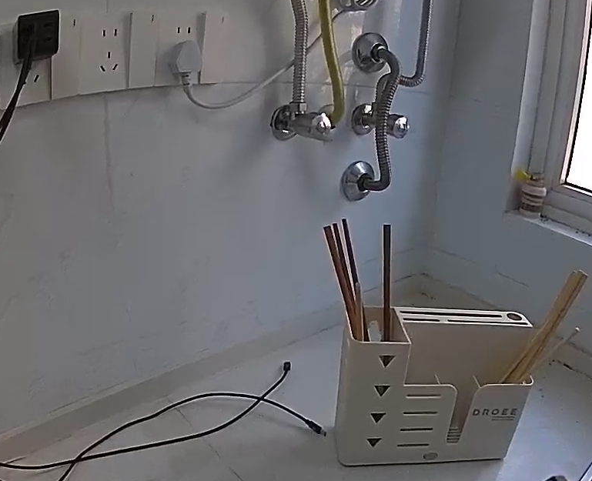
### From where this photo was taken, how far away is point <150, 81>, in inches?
19.3 in

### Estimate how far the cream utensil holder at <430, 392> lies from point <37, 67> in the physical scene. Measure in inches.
20.8 in

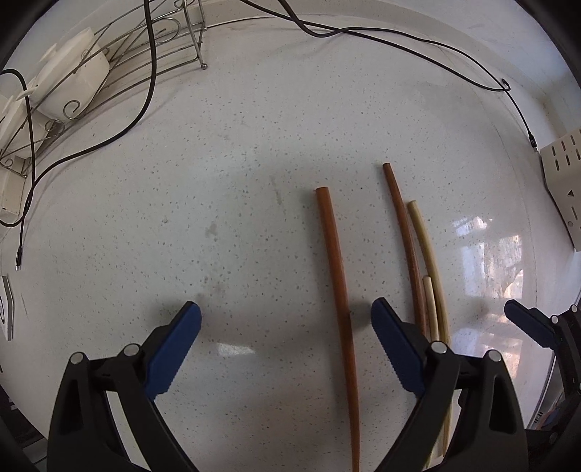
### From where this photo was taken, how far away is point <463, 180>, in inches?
5.0 in

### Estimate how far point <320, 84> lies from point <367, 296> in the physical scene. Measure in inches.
6.0 in

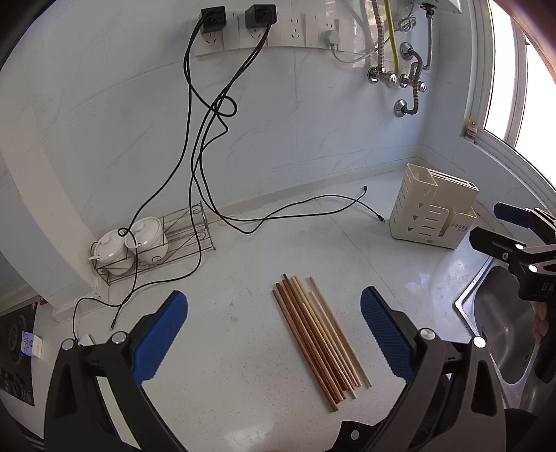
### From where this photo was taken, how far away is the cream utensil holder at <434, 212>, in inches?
14.7 in

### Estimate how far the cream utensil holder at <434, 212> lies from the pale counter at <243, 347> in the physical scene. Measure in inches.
18.6 in

